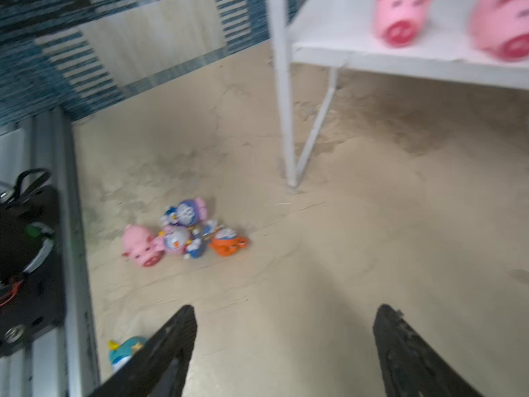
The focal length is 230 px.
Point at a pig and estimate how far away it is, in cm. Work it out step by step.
Location: (403, 5)
Opposite edges: (375, 18), (426, 18)
Size in pixels = 426 - 375 = 51 px
True size ≈ 2.9 cm
Distance = focal length * true size / size in pixels = 230 * 2.9 / 51 = 13.1 cm
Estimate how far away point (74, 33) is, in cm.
40.5
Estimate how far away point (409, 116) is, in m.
0.347
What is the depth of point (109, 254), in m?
0.270
